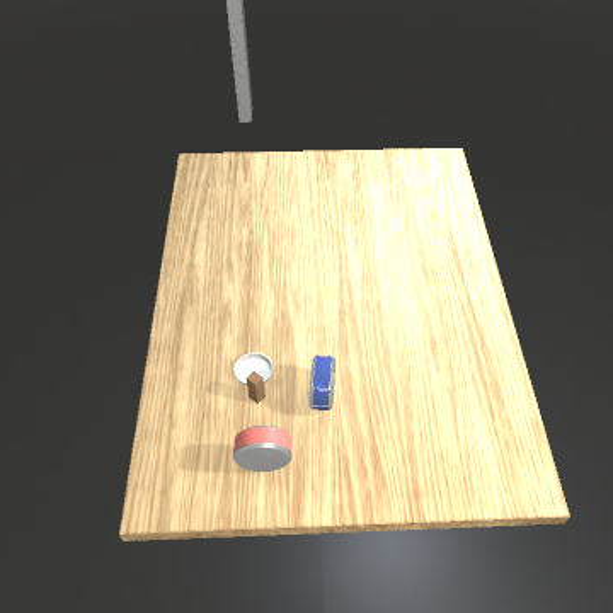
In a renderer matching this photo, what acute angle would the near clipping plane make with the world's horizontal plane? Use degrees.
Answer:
40 degrees.
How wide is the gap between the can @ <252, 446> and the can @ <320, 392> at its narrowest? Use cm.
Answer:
6 cm.
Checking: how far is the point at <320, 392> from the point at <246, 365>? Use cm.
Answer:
17 cm.
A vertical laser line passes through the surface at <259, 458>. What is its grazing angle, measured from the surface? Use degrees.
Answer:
0 degrees.
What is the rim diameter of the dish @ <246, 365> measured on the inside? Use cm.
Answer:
6 cm.
